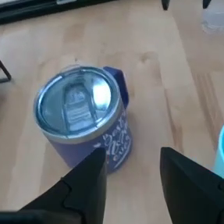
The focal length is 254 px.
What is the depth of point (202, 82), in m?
0.39
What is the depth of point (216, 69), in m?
0.40
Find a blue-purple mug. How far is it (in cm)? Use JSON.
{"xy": [86, 118], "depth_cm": 26.7}
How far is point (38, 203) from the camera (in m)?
0.06
